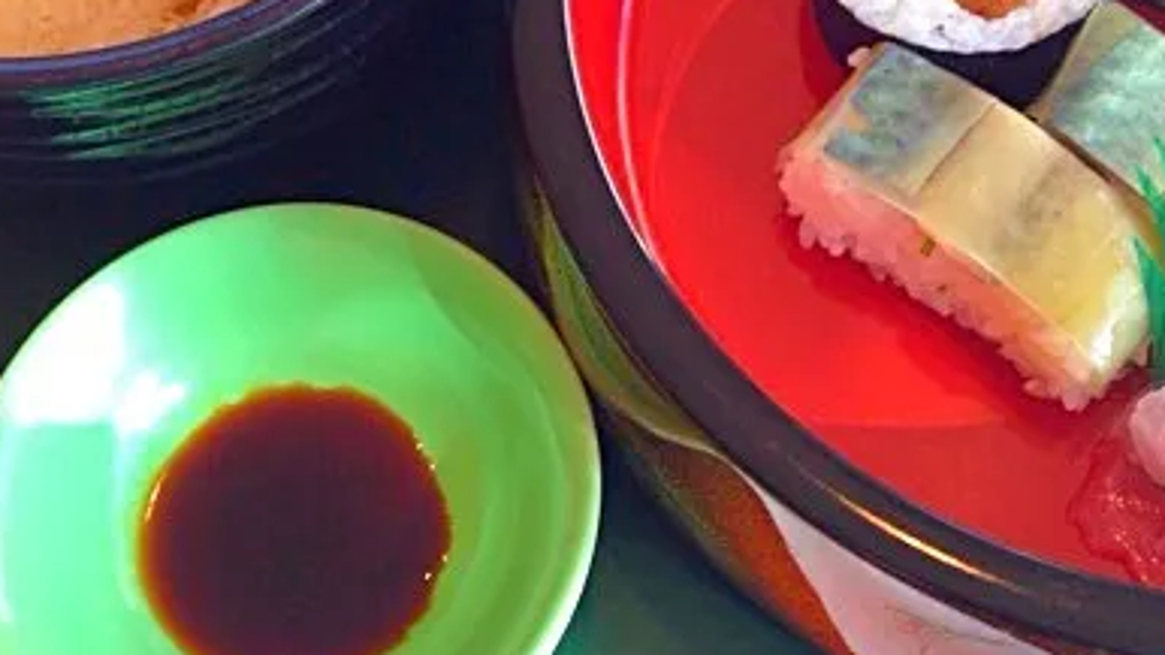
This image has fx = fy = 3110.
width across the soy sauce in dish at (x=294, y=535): 2 in
